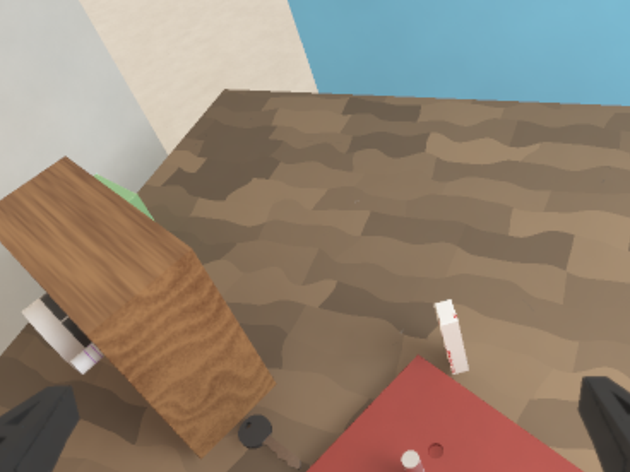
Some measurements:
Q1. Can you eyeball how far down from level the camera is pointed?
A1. 43°

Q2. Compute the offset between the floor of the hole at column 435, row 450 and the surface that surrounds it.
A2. 0.3 cm

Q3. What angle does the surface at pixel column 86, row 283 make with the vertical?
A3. 90°

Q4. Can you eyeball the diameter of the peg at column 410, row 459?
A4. 0.9 cm

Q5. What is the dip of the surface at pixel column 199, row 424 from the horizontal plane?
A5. 90°

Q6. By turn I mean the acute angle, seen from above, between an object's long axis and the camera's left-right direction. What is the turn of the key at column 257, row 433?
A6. 52°

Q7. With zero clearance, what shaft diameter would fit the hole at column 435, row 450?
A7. 0.9 cm

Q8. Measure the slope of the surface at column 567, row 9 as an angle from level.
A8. 90°

